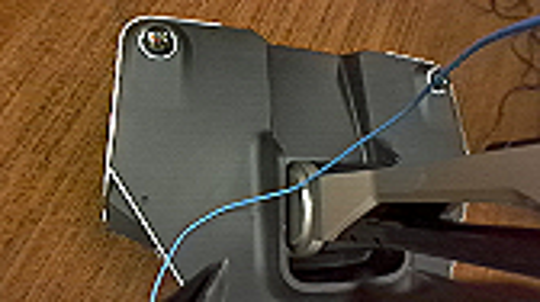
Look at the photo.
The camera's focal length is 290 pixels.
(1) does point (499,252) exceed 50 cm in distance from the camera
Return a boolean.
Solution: False
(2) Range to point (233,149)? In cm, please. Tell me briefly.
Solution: From the viewpoint of this photo, point (233,149) is 41.3 cm away.
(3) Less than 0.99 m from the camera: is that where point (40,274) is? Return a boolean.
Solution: True
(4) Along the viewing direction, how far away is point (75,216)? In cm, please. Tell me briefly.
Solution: Seen from the camera, point (75,216) lies at a depth of 61.0 cm.
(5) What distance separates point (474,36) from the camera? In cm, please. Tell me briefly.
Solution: The camera sees point (474,36) at a depth of 112.9 cm.
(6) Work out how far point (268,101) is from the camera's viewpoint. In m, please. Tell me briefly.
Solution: The distance from the camera to point (268,101) is 0.455 m.
